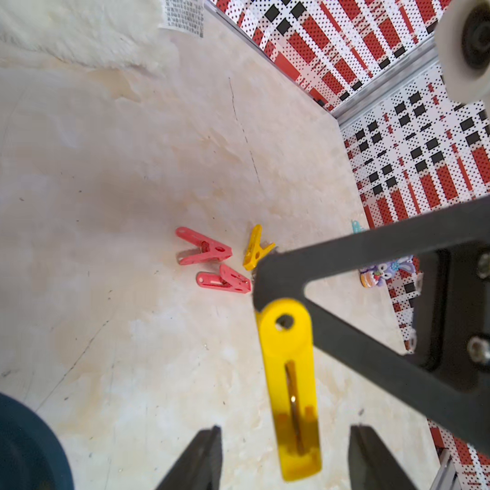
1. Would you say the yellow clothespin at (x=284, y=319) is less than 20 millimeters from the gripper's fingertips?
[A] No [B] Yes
A
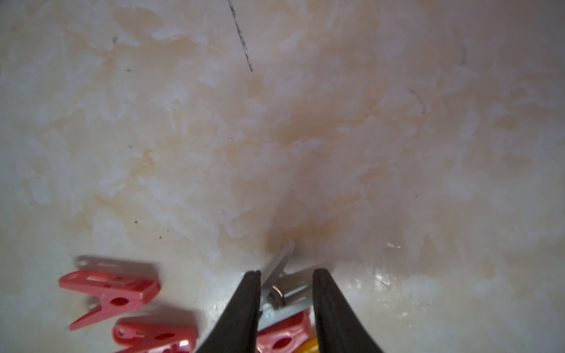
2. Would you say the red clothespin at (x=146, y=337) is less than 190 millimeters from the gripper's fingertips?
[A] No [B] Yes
B
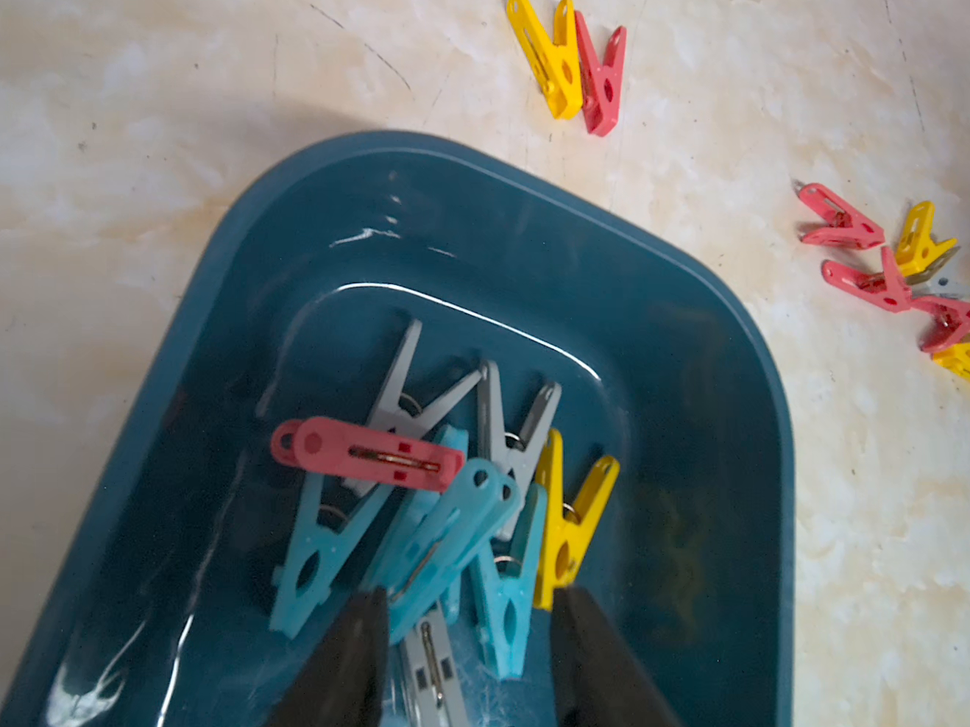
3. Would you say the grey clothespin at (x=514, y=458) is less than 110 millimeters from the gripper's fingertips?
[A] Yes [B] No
A
